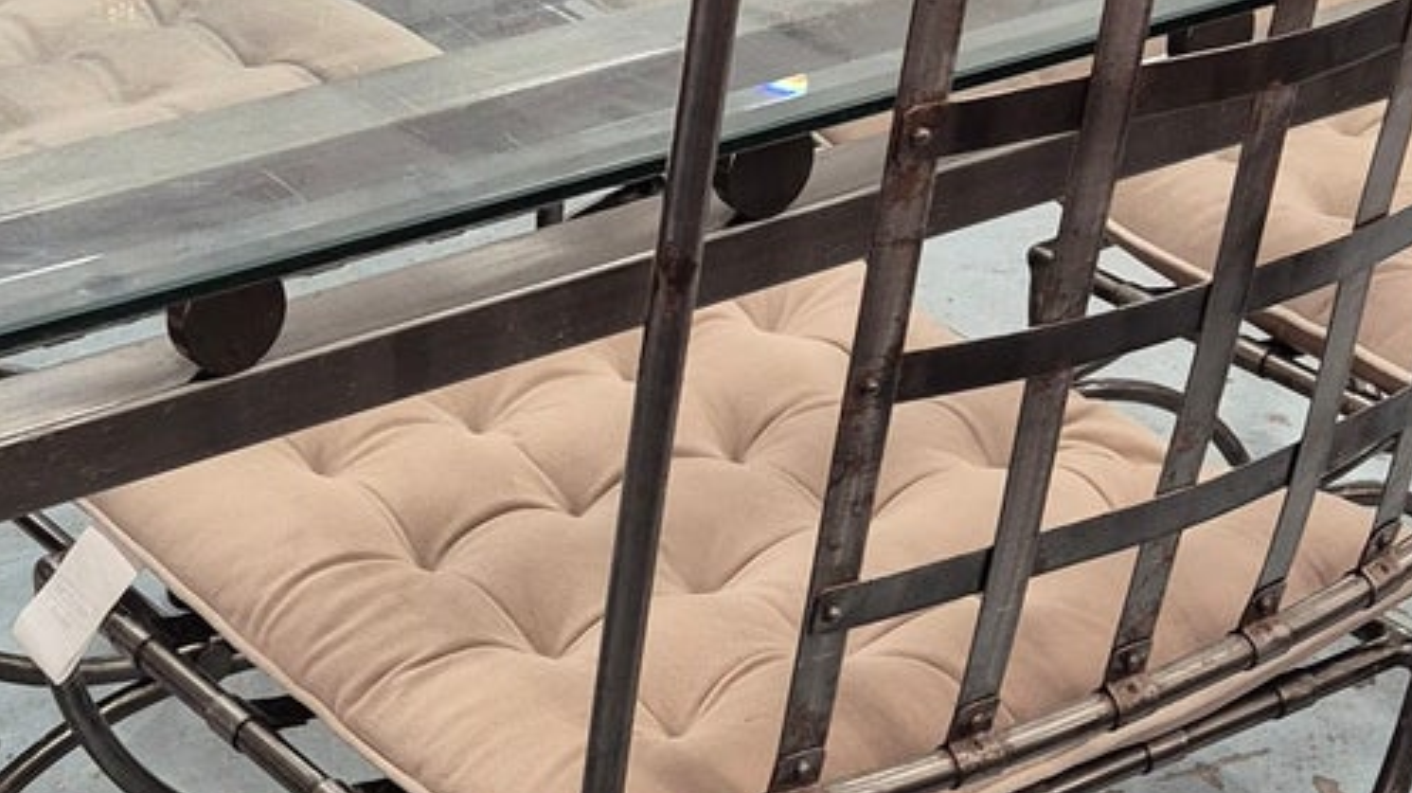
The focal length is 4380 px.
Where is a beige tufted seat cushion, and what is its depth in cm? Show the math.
Pixel: (521, 595)
Endpoints: (169, 584), (1342, 572)
Size in pixels = sqrt((1342 - 169)^2 + (584 - 572)^2) = 1173 px
Physical size ≈ 46.1 cm
Distance = focal length * physical size / size in pixels = 4380 * 46.1 / 1173 = 172.1 cm
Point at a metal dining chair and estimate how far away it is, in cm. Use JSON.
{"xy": [1035, 46], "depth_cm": 166.3}
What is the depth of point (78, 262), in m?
1.449
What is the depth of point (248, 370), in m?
1.531
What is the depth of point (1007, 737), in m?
1.626
